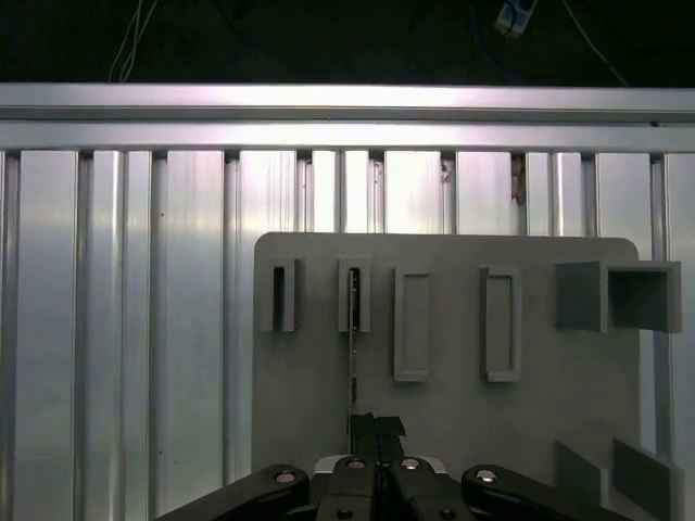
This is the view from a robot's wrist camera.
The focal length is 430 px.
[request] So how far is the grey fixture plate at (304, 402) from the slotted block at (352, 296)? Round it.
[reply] 6 centimeters
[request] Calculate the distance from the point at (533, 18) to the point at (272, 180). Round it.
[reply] 117 centimeters
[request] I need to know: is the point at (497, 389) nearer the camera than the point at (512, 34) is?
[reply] yes
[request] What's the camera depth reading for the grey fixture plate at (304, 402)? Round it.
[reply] 22 centimeters
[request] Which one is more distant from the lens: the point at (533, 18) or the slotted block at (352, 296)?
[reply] the point at (533, 18)
